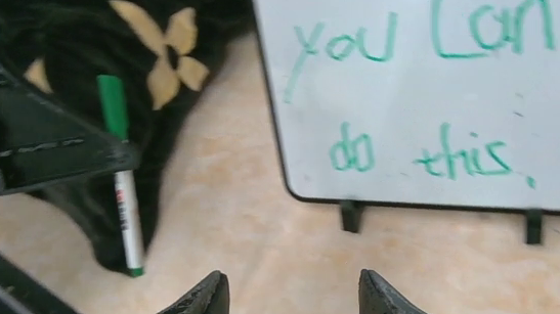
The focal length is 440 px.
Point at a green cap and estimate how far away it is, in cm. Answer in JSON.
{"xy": [112, 89], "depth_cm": 27.6}
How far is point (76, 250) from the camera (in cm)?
53.9
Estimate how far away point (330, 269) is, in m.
0.420
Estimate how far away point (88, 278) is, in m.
0.511
